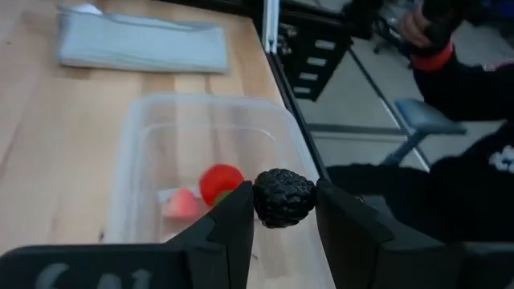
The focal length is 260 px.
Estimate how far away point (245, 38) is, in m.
0.42
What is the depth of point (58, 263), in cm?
3.6
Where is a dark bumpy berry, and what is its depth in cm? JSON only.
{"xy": [283, 197], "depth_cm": 10.0}
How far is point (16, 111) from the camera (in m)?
0.23
